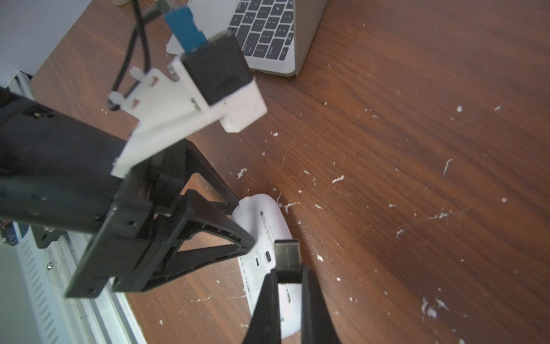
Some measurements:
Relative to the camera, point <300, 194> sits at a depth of 19.7 centimeters.
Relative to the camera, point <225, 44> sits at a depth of 9.7 centimeters.
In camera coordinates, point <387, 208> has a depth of 17.1 centimeters.
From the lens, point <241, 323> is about 18.8 centimeters away.
